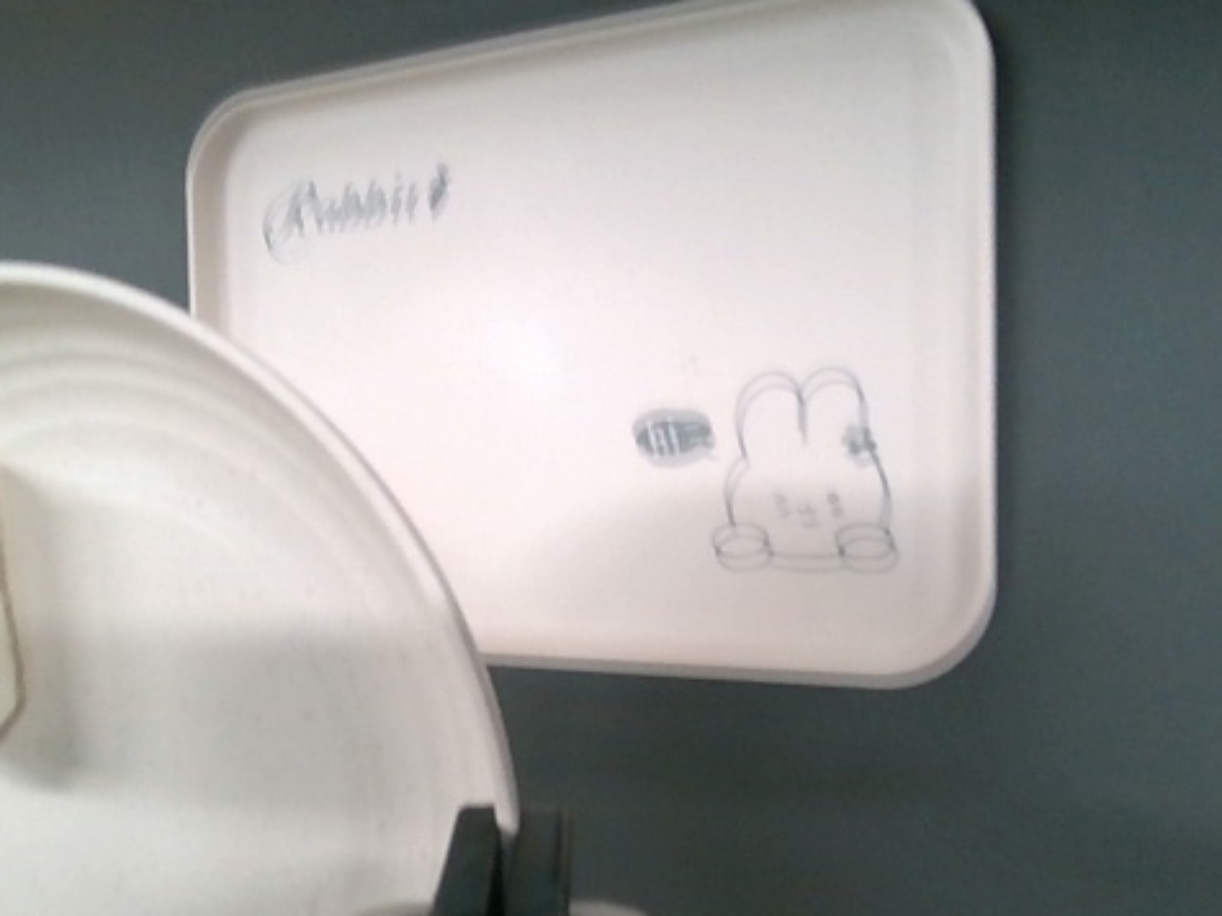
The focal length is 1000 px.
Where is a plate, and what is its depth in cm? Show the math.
Pixel: (634, 286)
Edges: (589, 24), (596, 668)
Apparent size = sqrt((596 - 589)**2 + (668 - 24)**2) = 644 px
Real size ~ 22.5 cm
Depth = focal length * real size / apparent size = 1000 * 22.5 / 644 = 34.9 cm
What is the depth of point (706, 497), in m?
0.337
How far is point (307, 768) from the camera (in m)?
0.191
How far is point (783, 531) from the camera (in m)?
0.329
